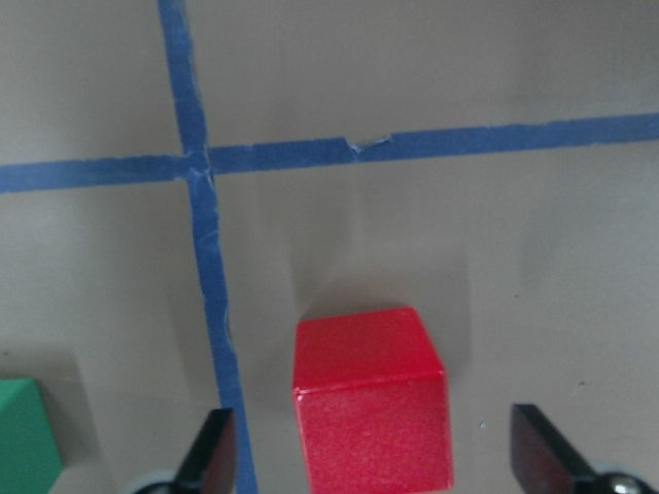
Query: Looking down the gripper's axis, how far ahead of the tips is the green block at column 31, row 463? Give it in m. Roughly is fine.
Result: About 0.02 m
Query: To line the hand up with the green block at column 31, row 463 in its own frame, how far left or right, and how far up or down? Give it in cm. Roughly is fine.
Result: 13 cm to the left, then 3 cm down
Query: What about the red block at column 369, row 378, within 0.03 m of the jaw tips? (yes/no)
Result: Yes
